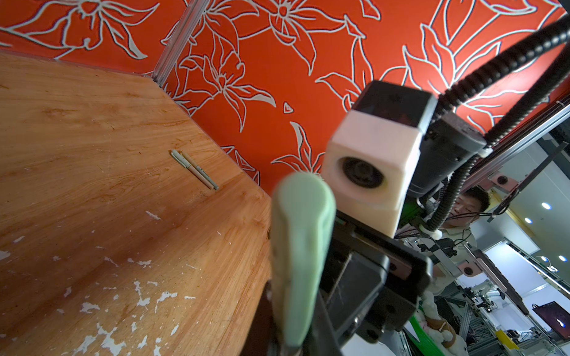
Q: What distance separates the surface at column 451, row 250 from the surface at column 372, row 325? Answer in a sentence.
A: The distance from the surface at column 451, row 250 to the surface at column 372, row 325 is 819mm.
Q: Which is nearer in depth, the surface at column 372, row 325 or the surface at column 451, row 250? Answer in a sentence.
A: In the depth comparison of the surface at column 372, row 325 and the surface at column 451, row 250, the closer one is the surface at column 372, row 325.
Q: How far do you reckon the surface at column 291, row 165 is from the surface at column 212, row 114? Answer in a sentence.
A: From the surface at column 291, row 165 to the surface at column 212, row 114 it is 360mm.
Q: Would you say the surface at column 266, row 197 lies more than 400mm from where the camera is?
A: Yes
Q: Relative to the surface at column 243, row 325, how far back does the surface at column 212, row 114 sit? Answer in a sentence.
A: The distance from the camera to the surface at column 212, row 114 minus the distance to the surface at column 243, row 325 comes out to 420mm.
Q: please estimate depth for the surface at column 79, row 66
Answer in a sentence.
A: Judging by eye, the surface at column 79, row 66 is 512mm from the camera.
Q: Estimate the camera's range to the surface at column 291, row 165. Tell me briefly.
A: The surface at column 291, row 165 sits 799mm from the camera.
